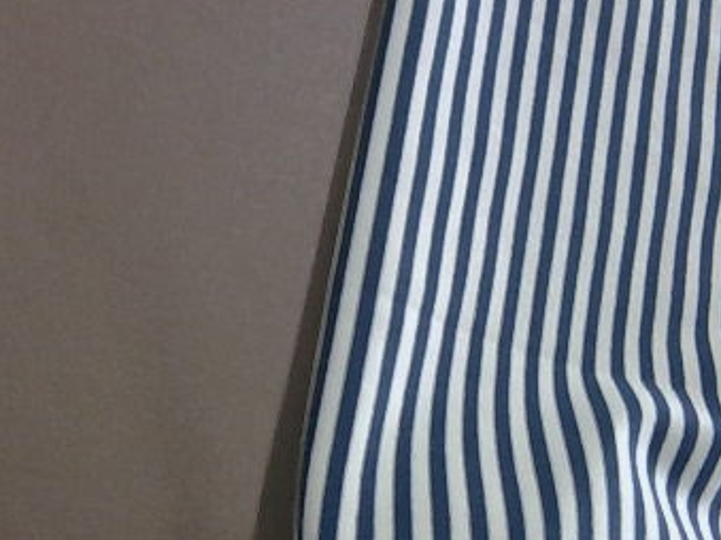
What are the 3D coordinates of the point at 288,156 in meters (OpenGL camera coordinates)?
(-0.014, 0.022, -0.196)

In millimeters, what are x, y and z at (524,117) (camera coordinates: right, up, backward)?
(36, 33, -221)

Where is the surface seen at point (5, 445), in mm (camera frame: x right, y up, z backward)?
(-61, -30, -168)

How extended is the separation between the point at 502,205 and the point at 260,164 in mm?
54

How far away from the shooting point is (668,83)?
0.237 m

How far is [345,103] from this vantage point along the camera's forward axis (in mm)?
204

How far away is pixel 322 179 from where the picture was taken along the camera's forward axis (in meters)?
0.199

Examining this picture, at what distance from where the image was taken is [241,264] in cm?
18.7

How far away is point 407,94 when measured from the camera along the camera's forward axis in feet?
0.692

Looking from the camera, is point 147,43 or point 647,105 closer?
point 147,43

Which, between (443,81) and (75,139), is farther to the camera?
(443,81)

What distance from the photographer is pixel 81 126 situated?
0.595ft

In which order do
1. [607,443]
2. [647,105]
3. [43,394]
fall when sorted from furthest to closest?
1. [647,105]
2. [607,443]
3. [43,394]

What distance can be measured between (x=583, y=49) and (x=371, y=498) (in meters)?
0.115

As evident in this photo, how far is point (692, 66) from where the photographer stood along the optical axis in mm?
241

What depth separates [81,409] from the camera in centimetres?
17.2

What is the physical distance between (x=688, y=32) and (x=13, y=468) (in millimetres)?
180

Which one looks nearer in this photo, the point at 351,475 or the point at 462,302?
the point at 351,475

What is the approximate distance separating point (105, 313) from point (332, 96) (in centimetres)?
6.4

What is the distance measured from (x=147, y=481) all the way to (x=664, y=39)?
0.515 feet

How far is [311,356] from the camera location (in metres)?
0.190

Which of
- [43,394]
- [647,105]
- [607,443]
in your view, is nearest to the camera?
[43,394]
